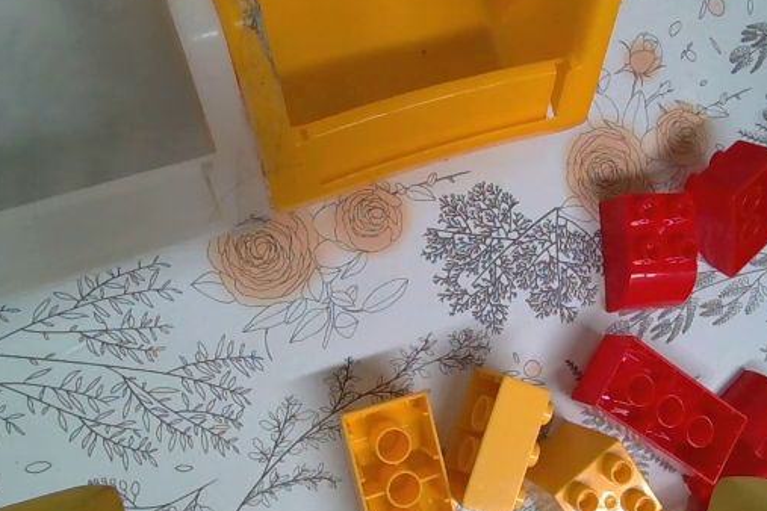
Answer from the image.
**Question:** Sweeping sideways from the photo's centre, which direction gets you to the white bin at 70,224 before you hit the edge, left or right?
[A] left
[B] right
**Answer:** [A]

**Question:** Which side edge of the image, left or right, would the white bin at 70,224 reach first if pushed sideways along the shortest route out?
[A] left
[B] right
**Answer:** [A]

